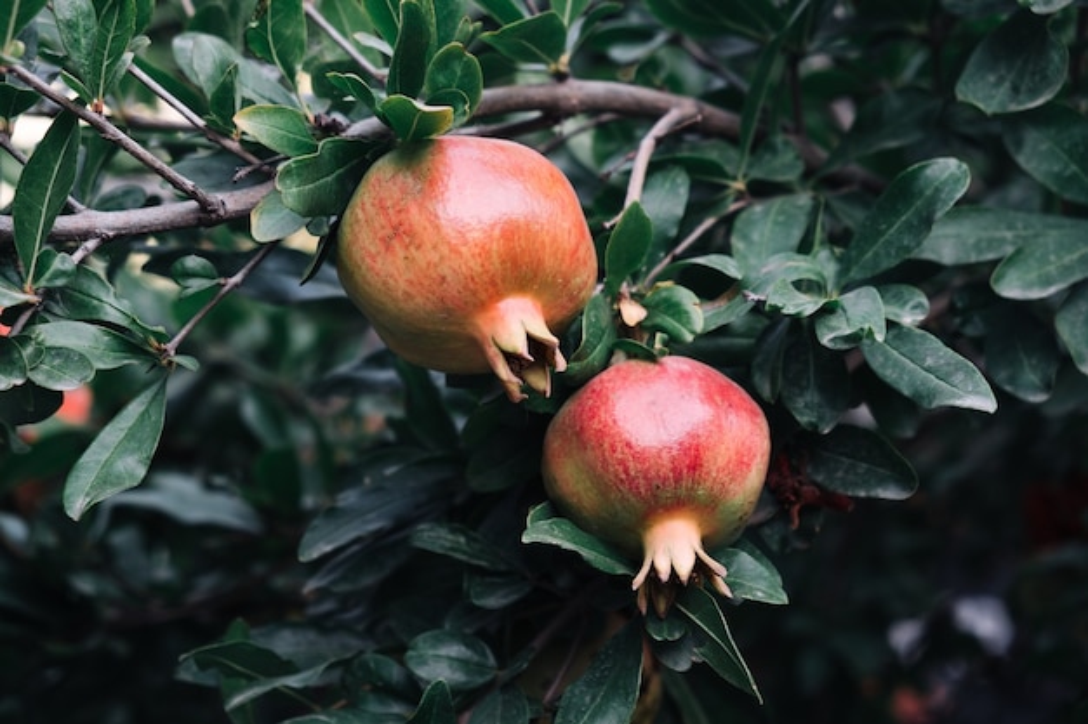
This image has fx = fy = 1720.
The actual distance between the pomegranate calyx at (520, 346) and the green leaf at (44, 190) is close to 15.7 cm.
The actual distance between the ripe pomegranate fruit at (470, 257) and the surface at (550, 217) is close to 3.0 cm.
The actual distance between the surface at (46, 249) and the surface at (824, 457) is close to 27.3 cm.
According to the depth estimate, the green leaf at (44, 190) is 53.2 cm from the camera.
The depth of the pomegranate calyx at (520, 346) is 51.3 cm.
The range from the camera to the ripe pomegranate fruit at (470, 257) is 51.1 cm.
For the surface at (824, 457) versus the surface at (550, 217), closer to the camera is the surface at (550, 217).
